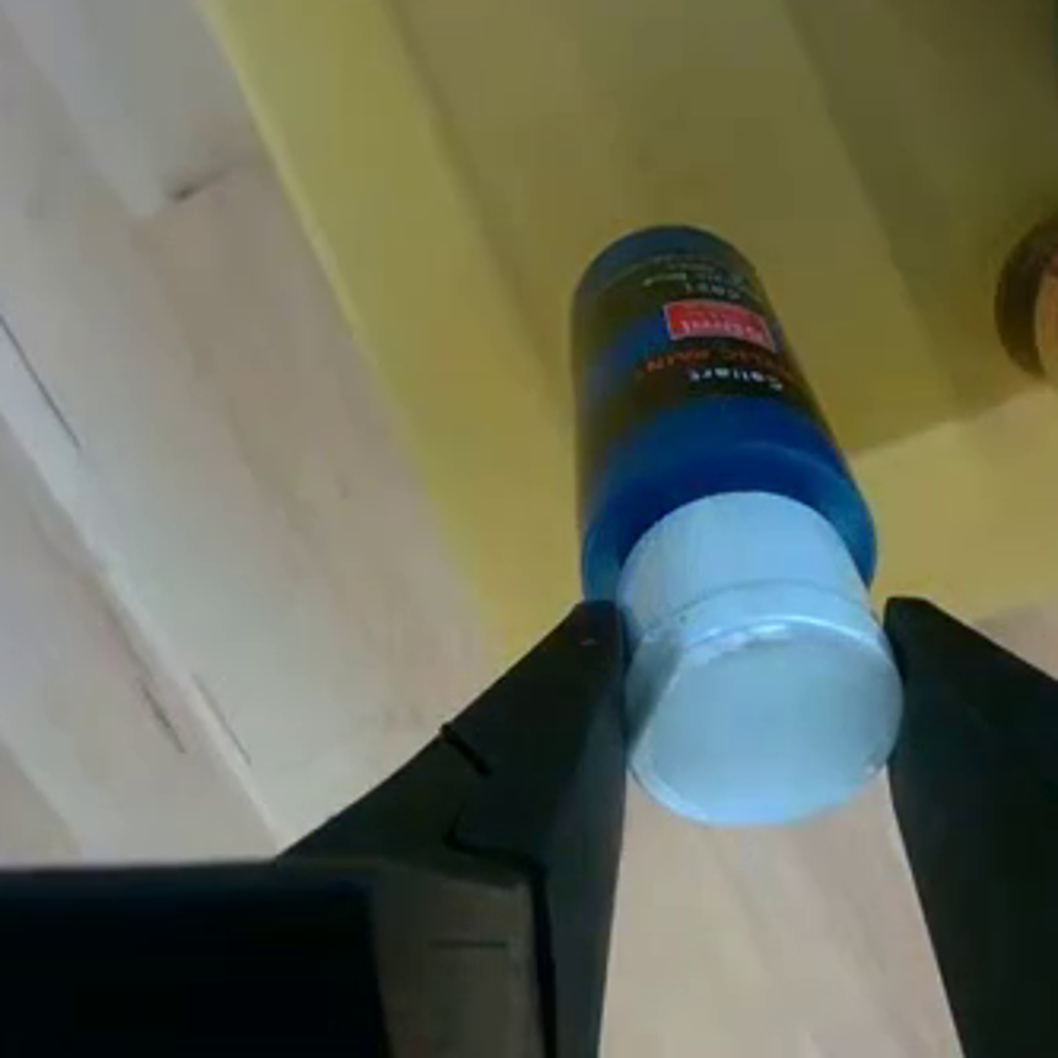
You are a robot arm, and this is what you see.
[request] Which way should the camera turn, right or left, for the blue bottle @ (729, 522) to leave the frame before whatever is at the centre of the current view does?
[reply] left
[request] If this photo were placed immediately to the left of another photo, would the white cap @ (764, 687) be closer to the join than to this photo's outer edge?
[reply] yes
